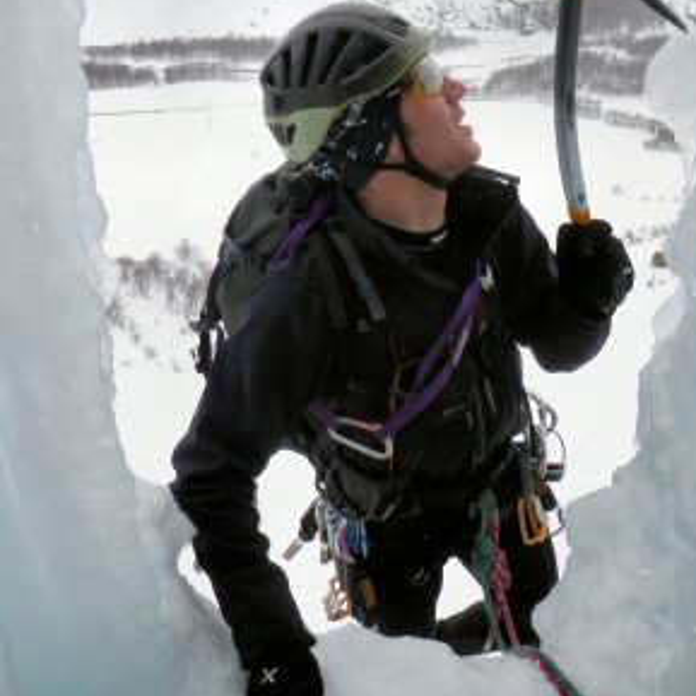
Query: How much distance separates the camera from the climbing glove at (285, 689)?
Result: 143 cm
Query: If I'm looking through this camera, how far away is the man?
Result: 174 cm
Query: How far away does the black jacket sit from the point where this was shot?
Result: 175 cm
